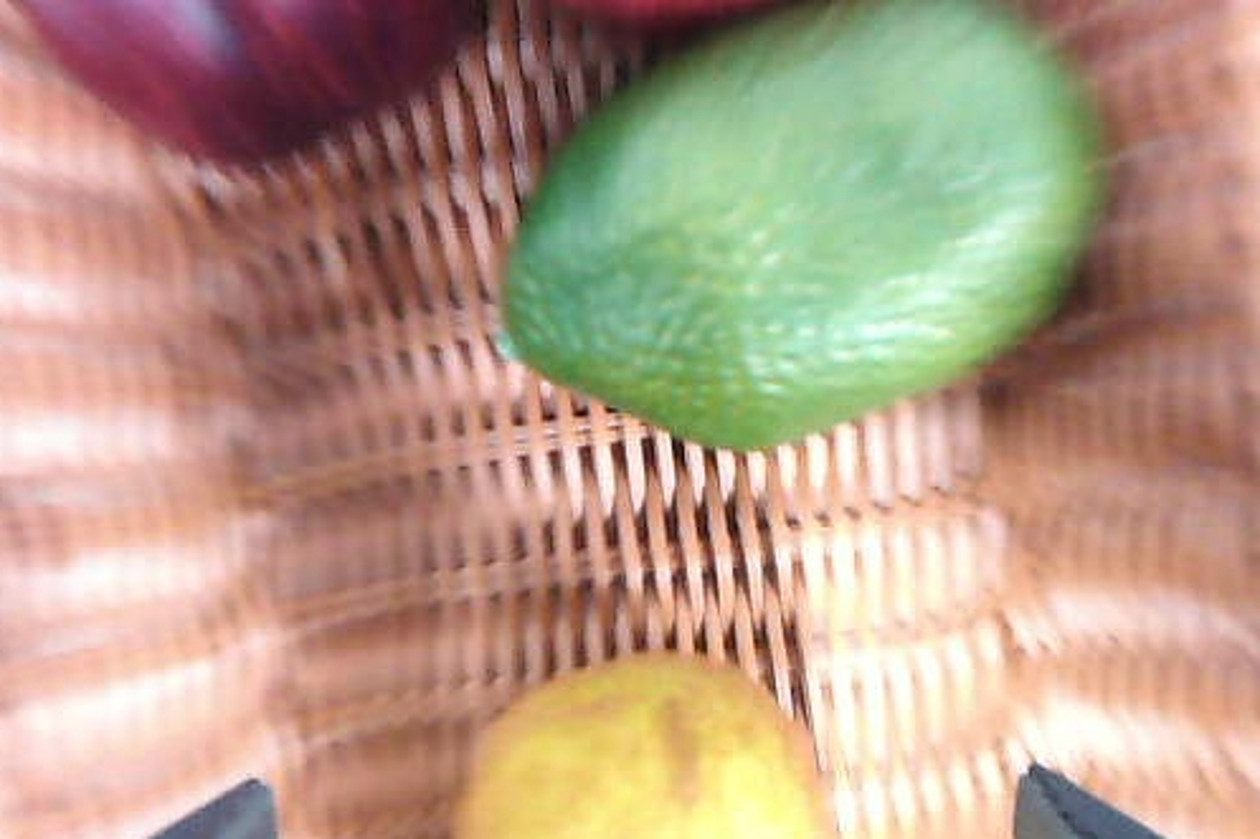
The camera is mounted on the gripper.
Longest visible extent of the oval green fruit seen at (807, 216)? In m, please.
around 0.084m
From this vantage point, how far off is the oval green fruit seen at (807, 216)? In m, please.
I'd estimate 0.145m.
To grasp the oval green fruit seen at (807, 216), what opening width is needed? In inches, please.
Probably around 2.1in.
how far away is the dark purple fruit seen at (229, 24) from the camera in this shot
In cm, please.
Roughly 14.9cm.
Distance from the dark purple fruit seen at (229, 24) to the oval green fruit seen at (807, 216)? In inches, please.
My estimate is 3.1in.
